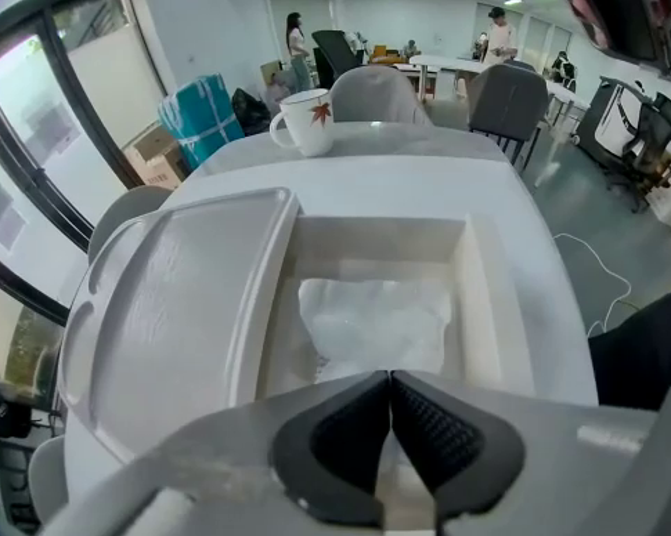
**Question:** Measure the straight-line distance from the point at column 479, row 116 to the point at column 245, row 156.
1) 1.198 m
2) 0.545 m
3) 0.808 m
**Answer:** 1

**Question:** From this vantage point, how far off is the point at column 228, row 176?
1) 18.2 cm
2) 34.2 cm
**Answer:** 2

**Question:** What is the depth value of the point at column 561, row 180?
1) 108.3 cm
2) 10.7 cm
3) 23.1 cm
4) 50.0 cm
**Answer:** 1

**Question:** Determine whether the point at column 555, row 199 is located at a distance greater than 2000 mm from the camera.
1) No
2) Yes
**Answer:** 1

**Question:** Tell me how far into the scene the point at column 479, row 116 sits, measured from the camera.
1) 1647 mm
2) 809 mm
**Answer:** 2

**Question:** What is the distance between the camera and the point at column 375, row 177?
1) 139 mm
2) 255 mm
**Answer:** 2

